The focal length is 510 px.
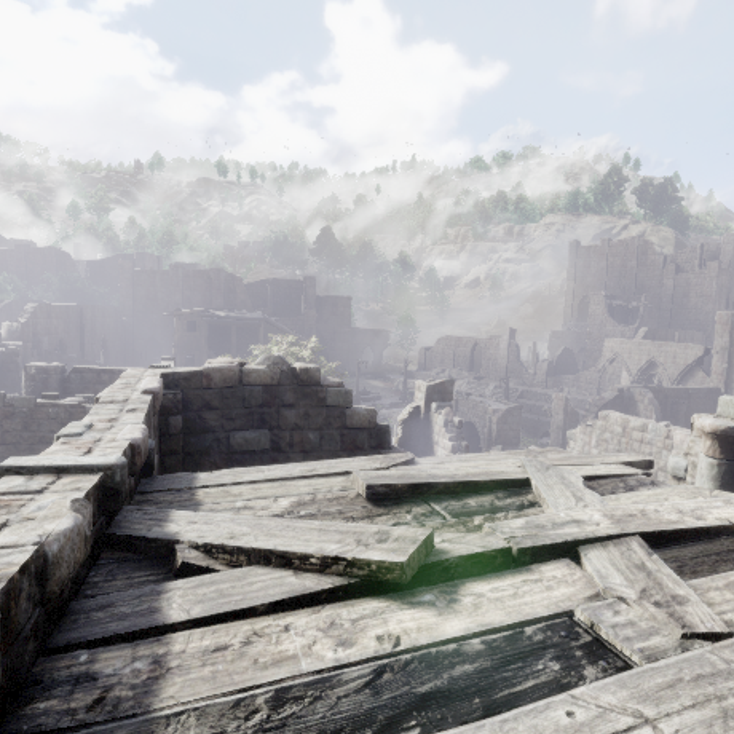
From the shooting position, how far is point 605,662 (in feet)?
8.46

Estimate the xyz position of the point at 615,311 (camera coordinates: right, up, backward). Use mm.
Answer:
(32498, 7125, -63393)

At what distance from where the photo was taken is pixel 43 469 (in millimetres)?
3998

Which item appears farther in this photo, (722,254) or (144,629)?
(722,254)

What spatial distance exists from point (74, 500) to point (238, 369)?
648 cm

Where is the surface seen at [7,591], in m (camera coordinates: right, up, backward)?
(-1.48, -0.93, -2.30)

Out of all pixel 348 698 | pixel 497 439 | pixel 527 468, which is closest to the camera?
pixel 348 698

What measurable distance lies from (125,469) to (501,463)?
4.41 m

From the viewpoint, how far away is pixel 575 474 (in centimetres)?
566

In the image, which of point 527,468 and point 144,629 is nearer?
point 144,629

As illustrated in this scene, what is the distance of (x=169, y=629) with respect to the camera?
9.94ft

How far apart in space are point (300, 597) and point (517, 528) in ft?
6.04

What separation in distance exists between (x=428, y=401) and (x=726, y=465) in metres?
13.7

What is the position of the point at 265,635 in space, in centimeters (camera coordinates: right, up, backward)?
(-55, -150, -292)

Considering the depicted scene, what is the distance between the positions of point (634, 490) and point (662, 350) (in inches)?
1739

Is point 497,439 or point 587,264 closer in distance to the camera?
point 497,439

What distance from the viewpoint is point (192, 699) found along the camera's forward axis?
8.13ft

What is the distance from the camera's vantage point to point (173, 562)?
12.6ft

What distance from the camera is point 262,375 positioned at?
32.5ft

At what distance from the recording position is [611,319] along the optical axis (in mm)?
58231

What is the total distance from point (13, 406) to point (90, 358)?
1341 inches

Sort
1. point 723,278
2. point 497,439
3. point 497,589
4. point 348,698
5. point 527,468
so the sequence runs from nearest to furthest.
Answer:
point 348,698 < point 497,589 < point 527,468 < point 497,439 < point 723,278

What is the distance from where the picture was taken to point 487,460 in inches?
277
